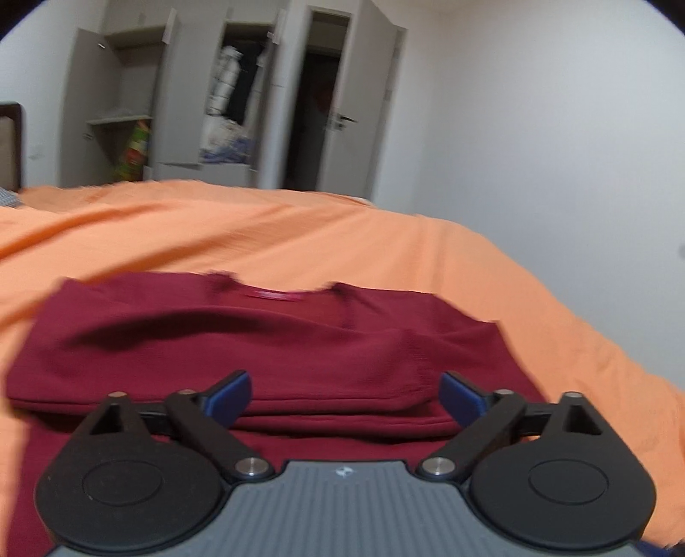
<question>What distance separates the point at (286, 427) from the camera, in cm?</question>
<answer>17 cm</answer>
<question>how far between the point at (434, 224) and the point at (370, 156)
(in cm)</question>
<answer>210 cm</answer>
<question>The point at (434, 224) or the point at (364, 193): which one is farther away from the camera?</question>
<answer>the point at (364, 193)</answer>
<question>Along the viewing direction, how far away is the point at (480, 144), in cm?</question>
<answer>181 cm</answer>
<question>Compute the depth of the point at (543, 103) in camera coordinates. (in cm)</question>
<answer>124 cm</answer>
<question>Give me the depth of the point at (326, 77). (in cm)</question>
<answer>324 cm</answer>
<question>What distance is the point at (370, 156) from the camera at, in cm?</question>
<answer>251 cm</answer>
